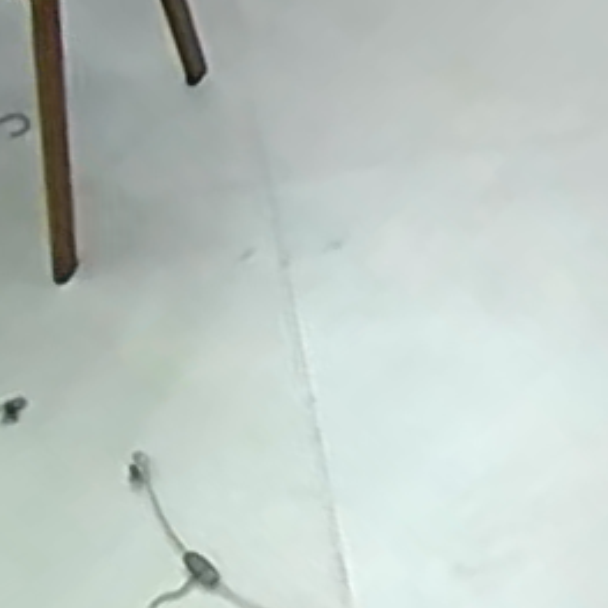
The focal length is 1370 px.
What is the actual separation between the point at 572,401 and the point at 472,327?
13.7 centimetres

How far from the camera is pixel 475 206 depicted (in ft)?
5.169

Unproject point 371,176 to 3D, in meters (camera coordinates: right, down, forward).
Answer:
(0.078, -0.148, 1.592)

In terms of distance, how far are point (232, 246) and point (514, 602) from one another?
509mm

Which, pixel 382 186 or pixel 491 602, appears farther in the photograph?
pixel 382 186

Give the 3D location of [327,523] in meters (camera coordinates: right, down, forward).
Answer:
(0.023, 0.215, 1.344)

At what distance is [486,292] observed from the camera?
1525 mm

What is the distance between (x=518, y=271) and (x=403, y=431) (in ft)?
0.830

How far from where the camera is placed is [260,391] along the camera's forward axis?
142.8 centimetres

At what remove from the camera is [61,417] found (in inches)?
55.30

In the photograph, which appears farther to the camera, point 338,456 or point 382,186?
point 382,186

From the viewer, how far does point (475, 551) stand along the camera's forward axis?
1319 millimetres

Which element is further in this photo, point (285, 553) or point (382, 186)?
point (382, 186)

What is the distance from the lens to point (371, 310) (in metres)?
1.497

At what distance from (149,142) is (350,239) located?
0.268 m

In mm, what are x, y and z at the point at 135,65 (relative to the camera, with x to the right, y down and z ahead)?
(-187, -264, 1523)

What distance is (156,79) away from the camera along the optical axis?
156.4 centimetres

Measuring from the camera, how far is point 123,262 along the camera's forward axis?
5.103ft

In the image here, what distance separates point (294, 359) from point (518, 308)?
0.865ft

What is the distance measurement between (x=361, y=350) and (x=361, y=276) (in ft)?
0.301

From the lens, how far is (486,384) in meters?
1.460
